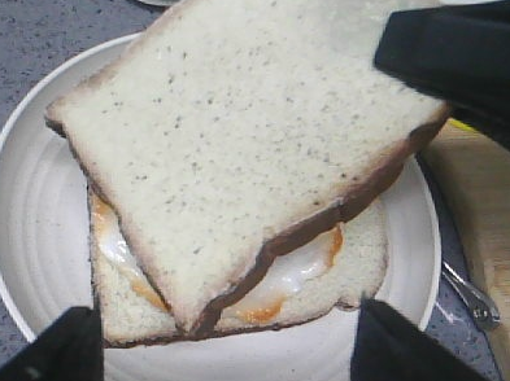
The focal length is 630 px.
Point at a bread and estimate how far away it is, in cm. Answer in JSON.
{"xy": [243, 130], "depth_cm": 21.3}
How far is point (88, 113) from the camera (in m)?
0.214
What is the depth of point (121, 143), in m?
0.209
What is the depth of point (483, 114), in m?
0.206
